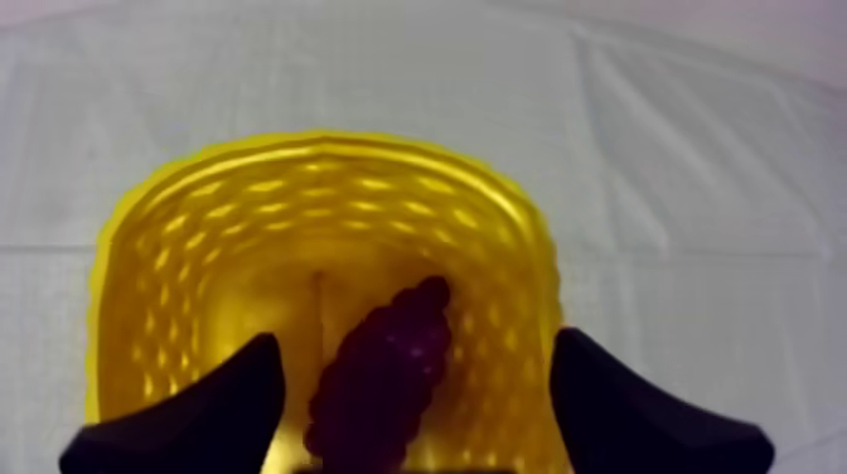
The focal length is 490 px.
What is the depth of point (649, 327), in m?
0.302
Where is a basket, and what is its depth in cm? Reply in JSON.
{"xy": [190, 252], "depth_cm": 21.2}
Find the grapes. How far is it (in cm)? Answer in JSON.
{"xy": [378, 372], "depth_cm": 21.1}
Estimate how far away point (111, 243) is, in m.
0.151
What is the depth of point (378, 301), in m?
0.270
